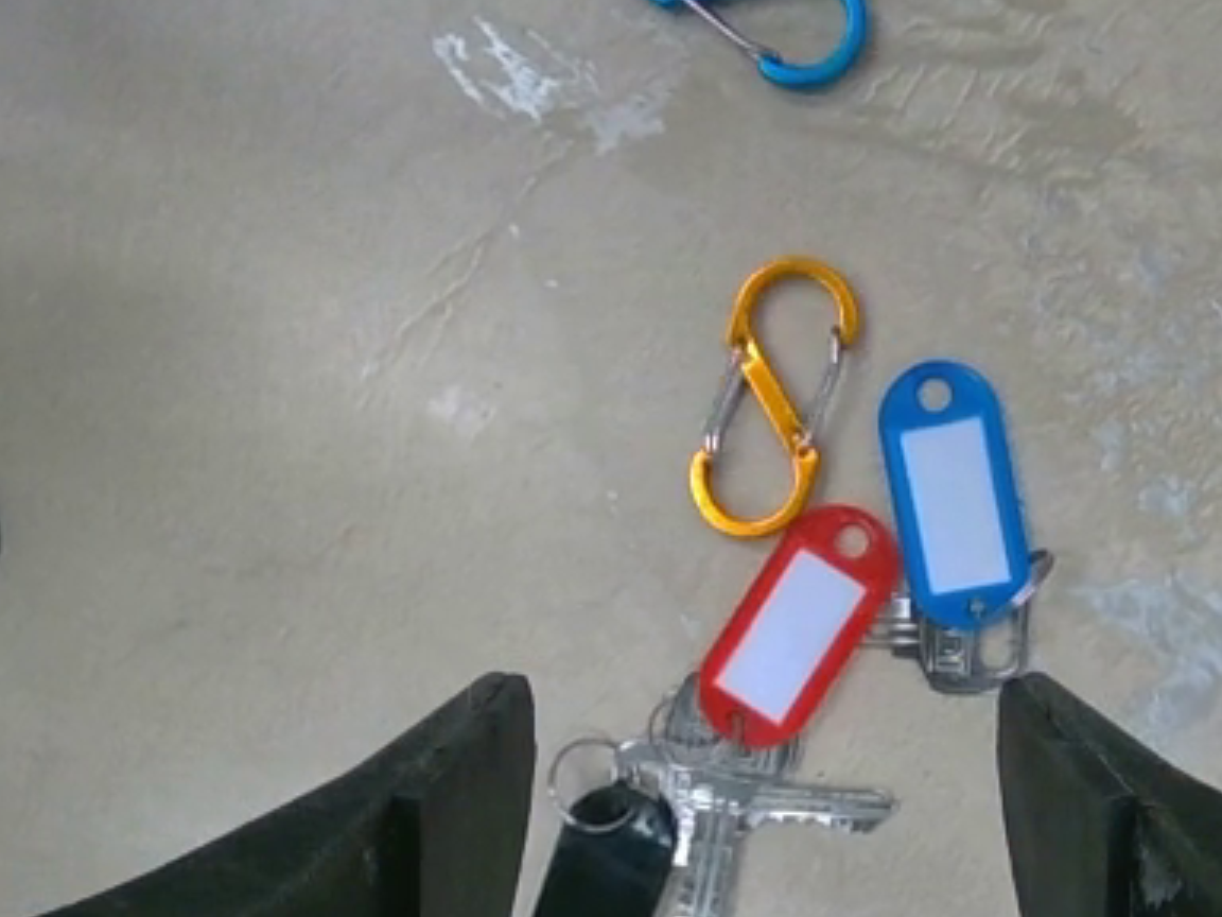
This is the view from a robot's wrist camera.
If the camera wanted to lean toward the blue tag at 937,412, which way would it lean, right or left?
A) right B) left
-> A) right
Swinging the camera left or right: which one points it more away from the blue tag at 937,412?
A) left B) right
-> A) left
